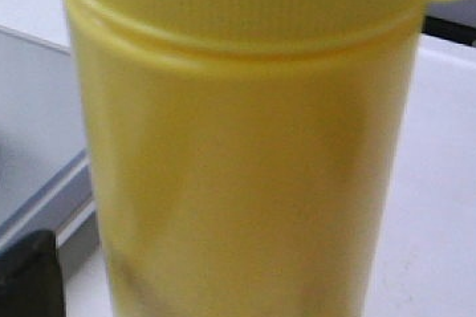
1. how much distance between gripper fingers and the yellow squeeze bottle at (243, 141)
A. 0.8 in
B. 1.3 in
B
